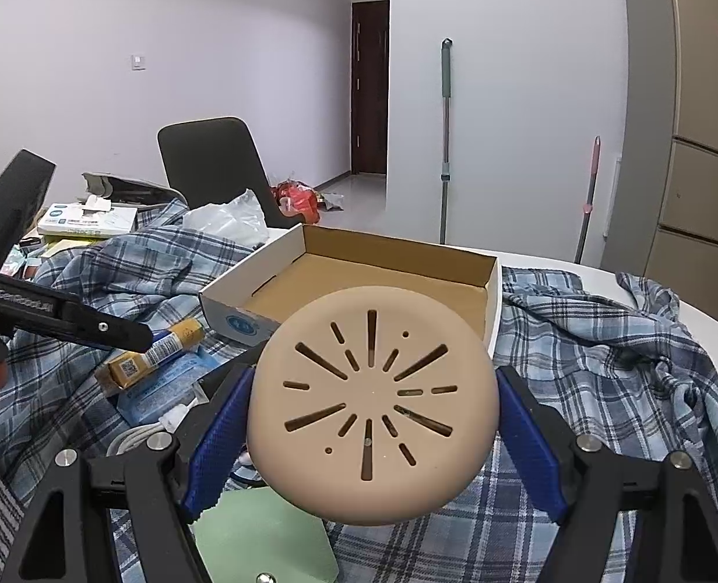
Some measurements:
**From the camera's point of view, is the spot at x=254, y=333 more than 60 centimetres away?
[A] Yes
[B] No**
[B] No

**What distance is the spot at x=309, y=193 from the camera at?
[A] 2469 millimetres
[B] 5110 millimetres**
[A] 2469 millimetres

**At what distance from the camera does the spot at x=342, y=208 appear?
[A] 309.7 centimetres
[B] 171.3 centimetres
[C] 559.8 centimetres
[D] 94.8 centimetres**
[A] 309.7 centimetres

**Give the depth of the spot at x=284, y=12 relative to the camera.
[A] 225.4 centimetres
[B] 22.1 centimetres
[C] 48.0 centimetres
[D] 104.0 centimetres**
[A] 225.4 centimetres

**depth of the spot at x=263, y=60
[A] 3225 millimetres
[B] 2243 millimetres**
[B] 2243 millimetres

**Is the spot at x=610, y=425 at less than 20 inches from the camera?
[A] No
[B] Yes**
[B] Yes

